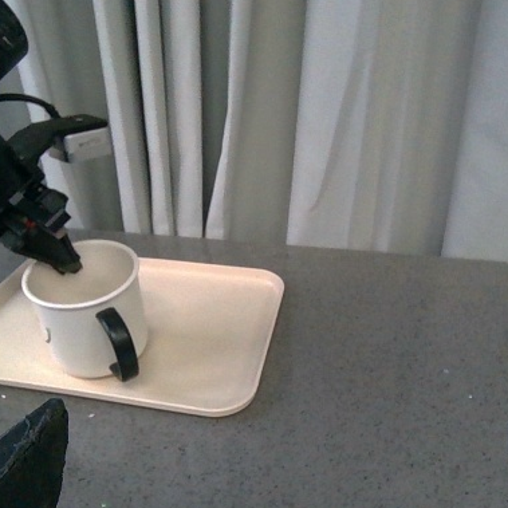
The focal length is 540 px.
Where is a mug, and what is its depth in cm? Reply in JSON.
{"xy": [89, 310], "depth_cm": 41.4}
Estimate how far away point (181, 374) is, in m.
0.475
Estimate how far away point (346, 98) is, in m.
0.537
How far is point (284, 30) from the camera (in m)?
0.543
